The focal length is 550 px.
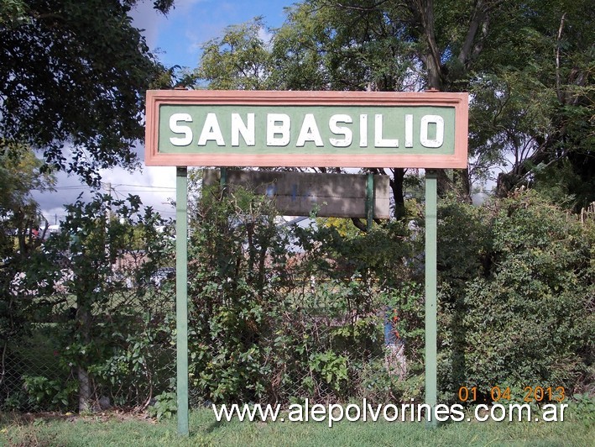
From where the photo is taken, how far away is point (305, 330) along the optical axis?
5180 millimetres

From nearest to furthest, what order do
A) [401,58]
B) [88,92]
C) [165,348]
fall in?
1. [165,348]
2. [88,92]
3. [401,58]

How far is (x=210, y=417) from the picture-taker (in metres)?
5.05

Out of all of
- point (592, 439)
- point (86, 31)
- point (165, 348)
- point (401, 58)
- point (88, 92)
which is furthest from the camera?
point (401, 58)

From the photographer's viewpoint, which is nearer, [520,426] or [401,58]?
[520,426]

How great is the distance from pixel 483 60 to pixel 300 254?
8603mm

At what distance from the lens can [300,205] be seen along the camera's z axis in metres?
5.93

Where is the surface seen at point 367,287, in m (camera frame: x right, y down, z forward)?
(0.67, 0.62, 5.28)

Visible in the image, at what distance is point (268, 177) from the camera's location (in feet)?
19.9

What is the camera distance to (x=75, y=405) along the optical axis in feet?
17.5

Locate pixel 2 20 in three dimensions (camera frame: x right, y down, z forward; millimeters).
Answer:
(-3366, -2316, 6241)

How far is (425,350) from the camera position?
4788 millimetres

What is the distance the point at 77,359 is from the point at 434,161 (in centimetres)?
375

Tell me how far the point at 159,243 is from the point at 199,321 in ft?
2.75

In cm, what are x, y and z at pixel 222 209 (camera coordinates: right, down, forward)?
(-69, -13, 505)

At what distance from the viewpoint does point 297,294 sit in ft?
17.1

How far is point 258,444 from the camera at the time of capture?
176 inches

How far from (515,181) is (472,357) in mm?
6355

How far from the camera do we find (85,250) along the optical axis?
16.8 feet

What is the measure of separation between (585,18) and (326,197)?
7.72 meters

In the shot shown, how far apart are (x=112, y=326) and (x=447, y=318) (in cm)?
320

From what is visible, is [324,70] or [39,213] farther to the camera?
[324,70]
